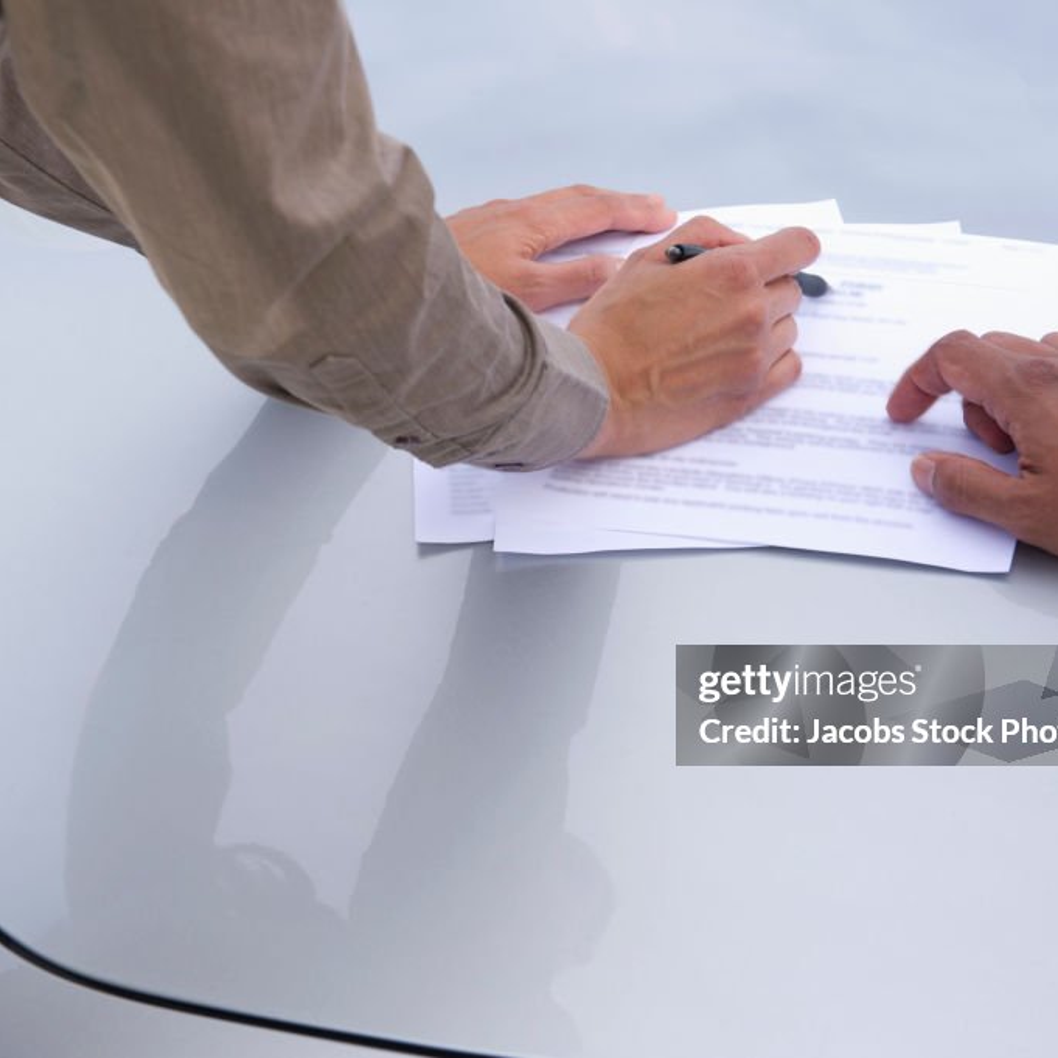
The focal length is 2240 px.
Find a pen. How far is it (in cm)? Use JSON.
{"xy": [800, 277], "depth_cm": 100.3}
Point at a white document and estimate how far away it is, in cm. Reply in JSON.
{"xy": [830, 418], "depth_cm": 95.9}
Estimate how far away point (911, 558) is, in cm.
90.7
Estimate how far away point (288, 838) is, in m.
0.842
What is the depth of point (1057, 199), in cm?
103.9
